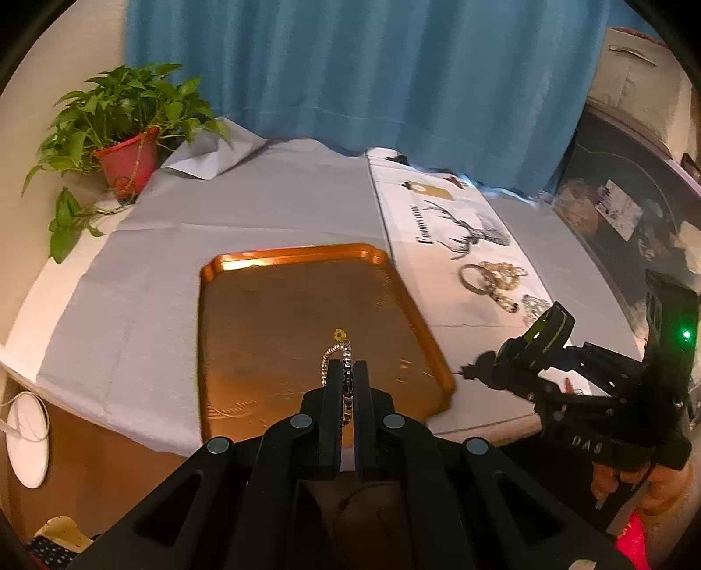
the orange tray seen at <219, 307> distance from lens (millimetres) = 290
the black-and-green watch seen at <552, 325> distance from lens (millimetres) = 154
point <428, 441> distance from lens (millimetres) = 66
point <476, 211> distance from lens (millimetres) = 559
